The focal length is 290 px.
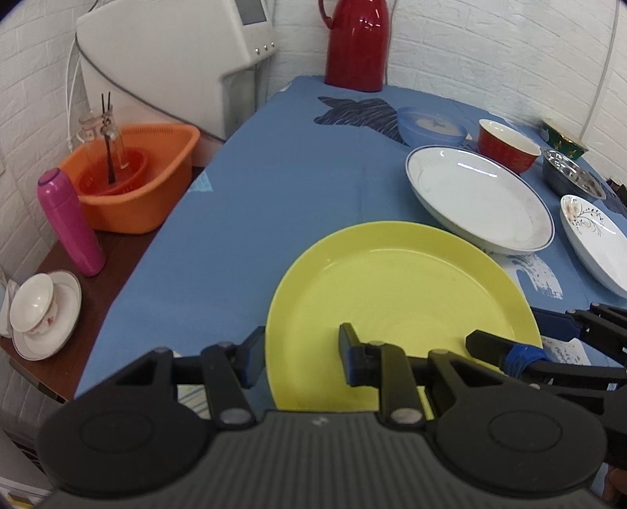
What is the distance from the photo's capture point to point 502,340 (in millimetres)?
139

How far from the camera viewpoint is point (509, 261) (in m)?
0.234

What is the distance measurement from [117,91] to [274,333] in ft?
2.224

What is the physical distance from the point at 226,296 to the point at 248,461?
0.498 ft

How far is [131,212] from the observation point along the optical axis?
0.402 metres

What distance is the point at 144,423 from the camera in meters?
0.049

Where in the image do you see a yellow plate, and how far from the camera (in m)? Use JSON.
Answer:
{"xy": [400, 305], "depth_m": 0.177}

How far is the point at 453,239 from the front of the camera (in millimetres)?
196

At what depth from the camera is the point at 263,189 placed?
0.268 m

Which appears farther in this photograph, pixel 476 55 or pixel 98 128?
pixel 476 55

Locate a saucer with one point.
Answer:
[69,305]

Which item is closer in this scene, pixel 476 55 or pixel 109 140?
pixel 109 140

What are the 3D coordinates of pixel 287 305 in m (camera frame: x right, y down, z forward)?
(-0.020, 0.024, 0.159)

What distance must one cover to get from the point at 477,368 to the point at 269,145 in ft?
1.069

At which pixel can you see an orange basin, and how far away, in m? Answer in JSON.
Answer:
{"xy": [163, 186], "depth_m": 0.418}

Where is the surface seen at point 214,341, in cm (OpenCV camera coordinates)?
(-6.7, 4.9, 16.5)

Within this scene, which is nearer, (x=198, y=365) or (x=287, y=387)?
(x=198, y=365)

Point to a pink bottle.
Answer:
[71, 223]

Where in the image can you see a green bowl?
(562, 137)

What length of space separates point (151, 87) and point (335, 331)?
62.1 centimetres

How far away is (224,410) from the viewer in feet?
0.201

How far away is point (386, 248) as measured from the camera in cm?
20.2
